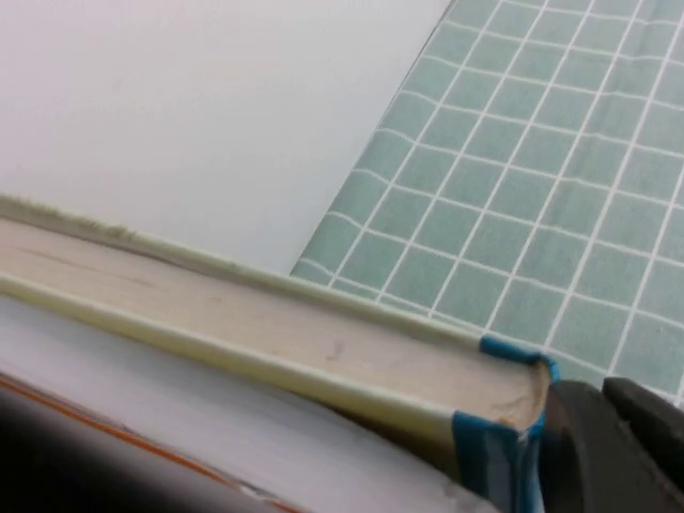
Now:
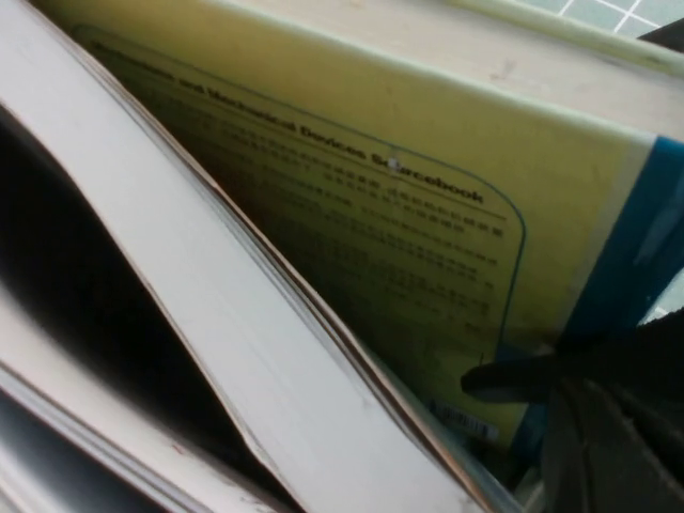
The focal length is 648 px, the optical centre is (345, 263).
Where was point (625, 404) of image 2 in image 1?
on the gripper
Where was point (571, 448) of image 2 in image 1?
on the gripper
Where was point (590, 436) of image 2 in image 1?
on the gripper
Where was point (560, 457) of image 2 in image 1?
on the gripper
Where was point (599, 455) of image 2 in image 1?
on the gripper
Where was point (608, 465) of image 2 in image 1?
on the gripper
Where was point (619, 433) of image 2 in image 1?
on the gripper
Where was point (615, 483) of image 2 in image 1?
on the gripper
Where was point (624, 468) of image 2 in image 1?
on the gripper
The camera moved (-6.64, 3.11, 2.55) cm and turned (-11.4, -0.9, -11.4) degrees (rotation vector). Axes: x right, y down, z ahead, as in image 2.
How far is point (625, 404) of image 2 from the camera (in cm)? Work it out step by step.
Same point in image 1: it moves with the camera, so can't triangulate
Depth: about 10.1 cm
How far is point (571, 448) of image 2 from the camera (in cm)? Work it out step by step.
Same point in image 1: it moves with the camera, so can't triangulate
Depth: about 9.8 cm
